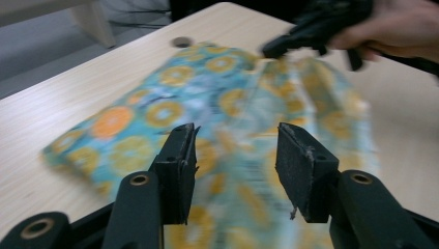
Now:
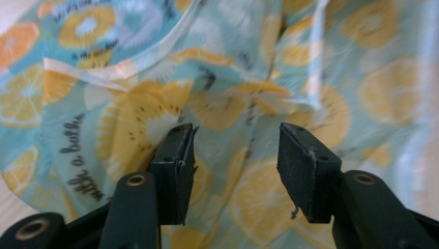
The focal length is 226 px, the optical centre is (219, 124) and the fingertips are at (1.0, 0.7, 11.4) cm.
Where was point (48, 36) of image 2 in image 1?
[137, 118]
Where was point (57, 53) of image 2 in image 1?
[144, 130]
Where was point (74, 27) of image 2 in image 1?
[154, 114]
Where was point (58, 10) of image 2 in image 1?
[141, 102]
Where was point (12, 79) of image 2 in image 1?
[118, 144]
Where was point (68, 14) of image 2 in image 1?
[149, 105]
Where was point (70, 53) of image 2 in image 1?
[153, 131]
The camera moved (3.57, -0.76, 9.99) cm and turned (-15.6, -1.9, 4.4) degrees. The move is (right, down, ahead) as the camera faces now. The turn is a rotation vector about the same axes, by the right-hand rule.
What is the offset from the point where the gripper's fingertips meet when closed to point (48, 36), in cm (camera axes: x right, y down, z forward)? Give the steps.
In image 1: (137, 118)
Lens distortion: small
With the camera's turn undone = (137, 118) rotated by (15.6, 1.9, -4.4) degrees = (140, 61)
Shift in x = 140 - 48 = 92 px
Pixels from centre = 140 - 219 = -79 px
Depth = (focal length * move right - pixels from centre * move ahead) / shift = (226 * 3.57 - (-79) * 9.99) / 92 = (806.82 - (-789.21)) / 92 = 1596.03 / 92 = 17.3 cm
Right of the camera ≈ -13.3 cm
Down from the camera ≈ -6.9 cm
Offset = (right, down, depth) - fingertips = (-13.3, -6.9, 17.3) - (1.0, 0.7, 11.4) = (-14.3, -7.6, 5.9) cm
Would closing now pinch that exact spot? no
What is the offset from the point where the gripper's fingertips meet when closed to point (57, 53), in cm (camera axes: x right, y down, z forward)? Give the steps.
In image 1: (144, 130)
Lens distortion: small
With the camera's turn undone = (144, 130) rotated by (15.6, 1.9, -4.4) degrees = (149, 73)
Shift in x = 149 - 57 = 92 px
Pixels from centre = 149 - 219 = -70 px
Depth = (focal length * move right - pixels from centre * move ahead) / shift = (226 * 3.57 - (-70) * 9.99) / 92 = (806.82 - (-699.3)) / 92 = 1506.12 / 92 = 16.4 cm
Right of the camera ≈ -11.9 cm
Down from the camera ≈ -5.2 cm
Offset = (right, down, depth) - fingertips = (-11.9, -5.2, 16.4) - (1.0, 0.7, 11.4) = (-12.9, -5.9, 5.0) cm
Would closing now pinch that exact spot? no
